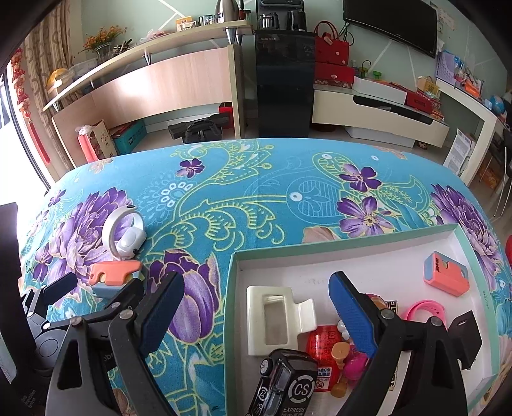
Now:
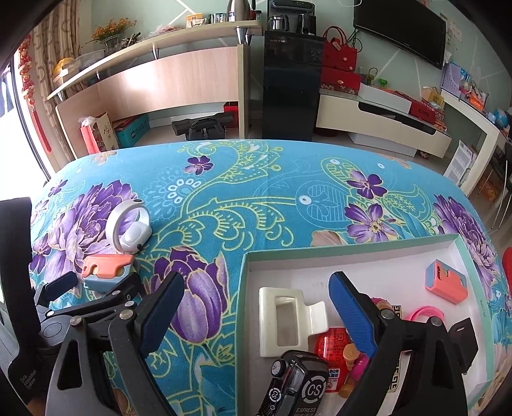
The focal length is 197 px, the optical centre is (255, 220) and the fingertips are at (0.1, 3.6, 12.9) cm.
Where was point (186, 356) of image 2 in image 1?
[180, 356]
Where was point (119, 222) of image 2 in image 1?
[114, 228]
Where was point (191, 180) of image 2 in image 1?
[183, 183]
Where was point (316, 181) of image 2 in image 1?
[307, 177]
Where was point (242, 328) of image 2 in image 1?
[231, 327]
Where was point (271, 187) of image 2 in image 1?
[262, 185]
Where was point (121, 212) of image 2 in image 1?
[116, 219]
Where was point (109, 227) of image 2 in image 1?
[105, 233]
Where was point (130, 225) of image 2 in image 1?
[125, 230]
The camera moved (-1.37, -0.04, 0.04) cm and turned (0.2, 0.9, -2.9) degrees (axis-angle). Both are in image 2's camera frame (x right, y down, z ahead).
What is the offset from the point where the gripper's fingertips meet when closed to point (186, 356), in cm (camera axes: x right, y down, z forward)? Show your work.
In image 1: (180, 356)
Lens distortion: too large to triangulate
Depth by eye ≈ 12.5 cm
Right of the camera ≈ -5.7 cm
Down from the camera ≈ 11.2 cm
Offset = (right, down, depth) - fingertips = (-5.7, 11.2, 12.5) - (0.1, 3.6, 12.9) = (-5.8, 7.6, -0.4) cm
Between the fingers? no
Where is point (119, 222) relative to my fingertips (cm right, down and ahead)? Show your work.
In image 1: (114, 228)
Lens distortion: too large to triangulate
Depth by eye ≈ 16.2 cm
Right of the camera ≈ -13.6 cm
Down from the camera ≈ 0.2 cm
Offset = (right, down, depth) - fingertips = (-13.6, 0.2, 16.2) - (0.1, 3.6, 12.9) = (-13.7, -3.4, 3.3) cm
Between the fingers? no
